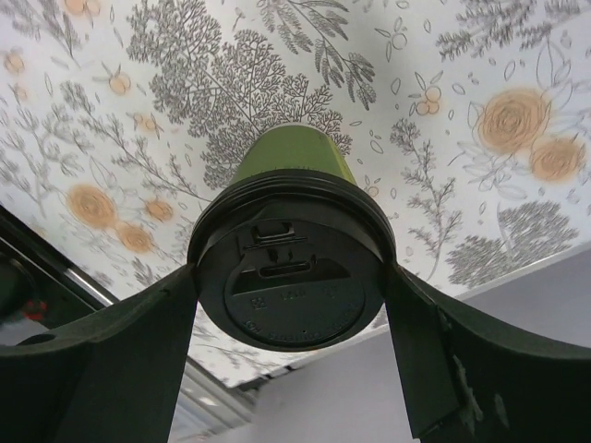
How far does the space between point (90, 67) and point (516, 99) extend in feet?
0.858

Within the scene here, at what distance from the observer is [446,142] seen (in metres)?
0.228

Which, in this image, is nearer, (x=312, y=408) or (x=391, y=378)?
(x=391, y=378)

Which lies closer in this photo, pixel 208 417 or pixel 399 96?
pixel 399 96

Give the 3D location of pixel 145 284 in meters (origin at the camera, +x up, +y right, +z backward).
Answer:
(-0.053, -0.135, -0.325)

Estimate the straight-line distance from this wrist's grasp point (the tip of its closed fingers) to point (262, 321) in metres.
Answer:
0.025

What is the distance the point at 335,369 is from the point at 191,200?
0.224 meters

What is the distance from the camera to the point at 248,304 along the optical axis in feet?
0.483

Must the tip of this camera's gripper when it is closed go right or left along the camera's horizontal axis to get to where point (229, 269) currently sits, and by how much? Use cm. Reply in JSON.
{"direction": "left", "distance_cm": 2.4}

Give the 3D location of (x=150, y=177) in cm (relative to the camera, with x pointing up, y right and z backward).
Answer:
(3.5, -10.7, -26.5)

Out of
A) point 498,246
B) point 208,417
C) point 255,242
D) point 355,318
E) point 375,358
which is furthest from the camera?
point 208,417

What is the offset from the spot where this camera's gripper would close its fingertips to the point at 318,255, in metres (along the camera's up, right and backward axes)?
(0.008, 0.010, 0.015)

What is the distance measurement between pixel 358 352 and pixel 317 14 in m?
0.293

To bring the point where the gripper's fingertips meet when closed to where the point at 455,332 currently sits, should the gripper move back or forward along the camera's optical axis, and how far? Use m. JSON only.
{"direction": "back", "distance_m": 0.066}

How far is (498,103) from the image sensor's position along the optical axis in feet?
0.698

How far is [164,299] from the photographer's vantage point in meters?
0.107

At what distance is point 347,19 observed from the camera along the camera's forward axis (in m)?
0.198

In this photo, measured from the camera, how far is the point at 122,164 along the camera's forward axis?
262mm

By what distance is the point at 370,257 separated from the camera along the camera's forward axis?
0.134 metres

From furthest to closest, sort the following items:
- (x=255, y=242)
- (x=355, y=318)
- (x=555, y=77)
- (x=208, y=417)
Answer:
(x=208, y=417) → (x=555, y=77) → (x=355, y=318) → (x=255, y=242)

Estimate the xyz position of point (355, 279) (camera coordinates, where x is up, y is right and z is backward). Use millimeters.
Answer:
(-21, 23, -140)

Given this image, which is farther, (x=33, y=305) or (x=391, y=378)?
(x=33, y=305)

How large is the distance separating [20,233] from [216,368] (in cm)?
22.3

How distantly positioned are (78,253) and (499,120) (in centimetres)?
33.9

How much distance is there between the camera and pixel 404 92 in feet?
0.707

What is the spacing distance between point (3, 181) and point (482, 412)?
0.346 metres

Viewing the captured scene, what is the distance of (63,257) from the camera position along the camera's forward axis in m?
0.318
